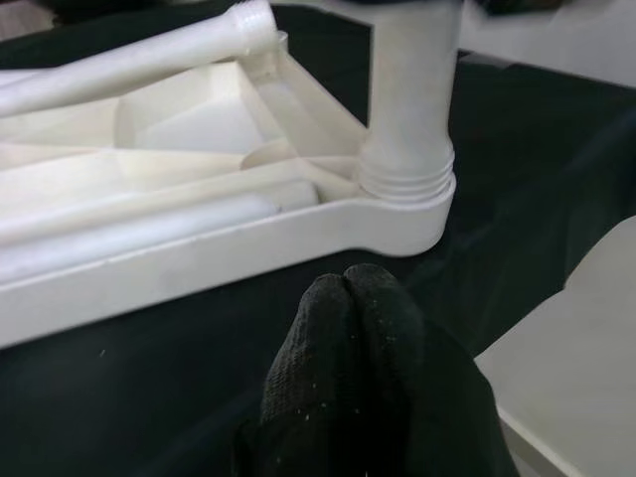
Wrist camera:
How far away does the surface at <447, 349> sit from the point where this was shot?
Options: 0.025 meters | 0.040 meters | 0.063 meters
0.063 meters
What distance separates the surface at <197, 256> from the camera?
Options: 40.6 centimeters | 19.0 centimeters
19.0 centimeters
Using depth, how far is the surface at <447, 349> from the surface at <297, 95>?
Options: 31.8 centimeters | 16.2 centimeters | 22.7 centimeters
31.8 centimeters
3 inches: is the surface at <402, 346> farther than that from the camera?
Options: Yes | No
No
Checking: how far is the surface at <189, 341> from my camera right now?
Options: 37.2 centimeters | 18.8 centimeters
18.8 centimeters
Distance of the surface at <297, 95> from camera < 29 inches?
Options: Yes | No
Yes
